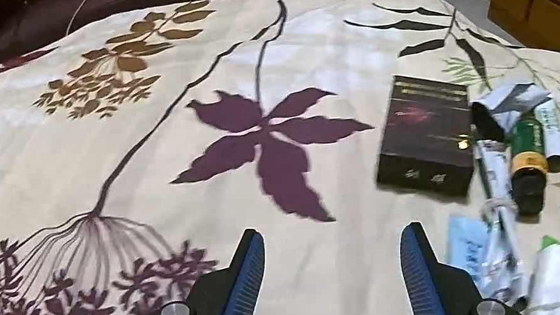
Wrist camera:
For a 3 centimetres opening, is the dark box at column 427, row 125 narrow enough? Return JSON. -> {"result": false}
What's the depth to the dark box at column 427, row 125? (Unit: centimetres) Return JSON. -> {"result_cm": 22.4}
